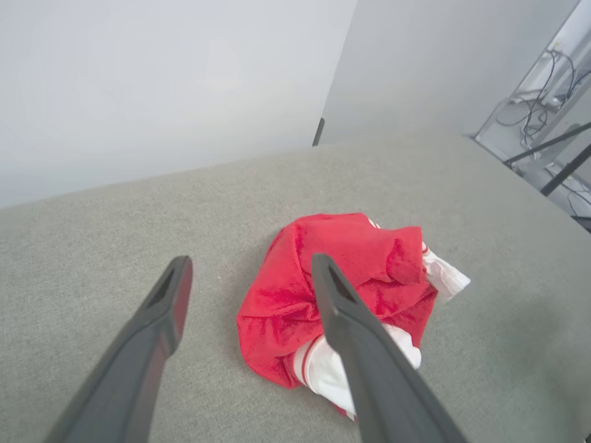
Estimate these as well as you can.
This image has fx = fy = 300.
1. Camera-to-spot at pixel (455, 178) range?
0.545 m from the camera.
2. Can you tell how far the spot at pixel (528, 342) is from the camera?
0.368 m, roughly.
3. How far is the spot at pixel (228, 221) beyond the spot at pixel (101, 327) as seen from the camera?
Around 0.112 m, I think.
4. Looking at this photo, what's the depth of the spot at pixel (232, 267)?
About 0.326 m from the camera.
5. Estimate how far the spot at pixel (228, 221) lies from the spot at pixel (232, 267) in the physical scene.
Somewhere around 0.067 m.
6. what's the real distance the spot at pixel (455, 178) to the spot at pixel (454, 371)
~0.338 m
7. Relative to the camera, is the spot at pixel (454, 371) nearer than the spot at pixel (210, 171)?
yep
